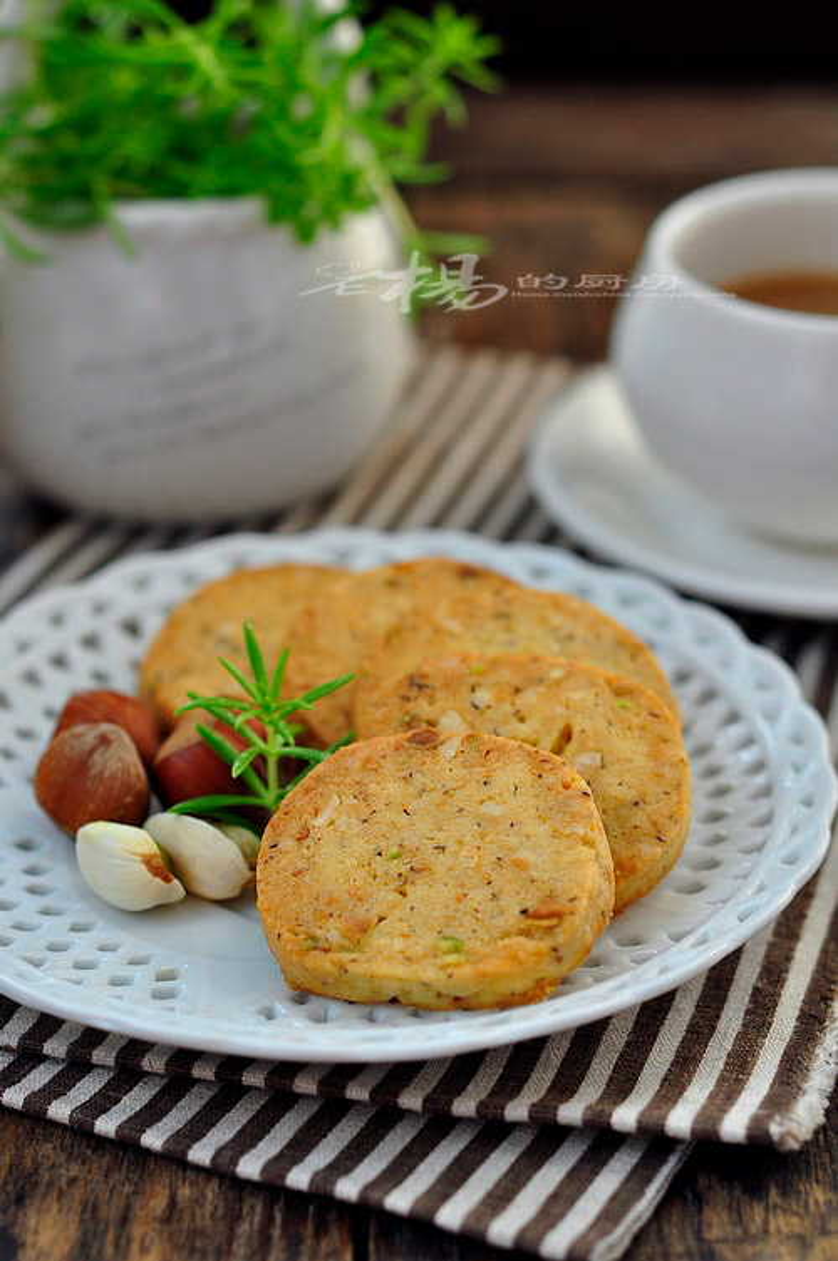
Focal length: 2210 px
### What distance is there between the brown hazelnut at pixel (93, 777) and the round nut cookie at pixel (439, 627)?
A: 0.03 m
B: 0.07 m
B

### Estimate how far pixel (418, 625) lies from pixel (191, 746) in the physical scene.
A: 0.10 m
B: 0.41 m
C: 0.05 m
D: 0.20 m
C

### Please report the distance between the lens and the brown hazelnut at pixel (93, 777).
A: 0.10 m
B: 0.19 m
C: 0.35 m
C

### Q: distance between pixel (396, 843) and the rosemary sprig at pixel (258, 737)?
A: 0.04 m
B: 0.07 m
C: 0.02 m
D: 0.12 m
A

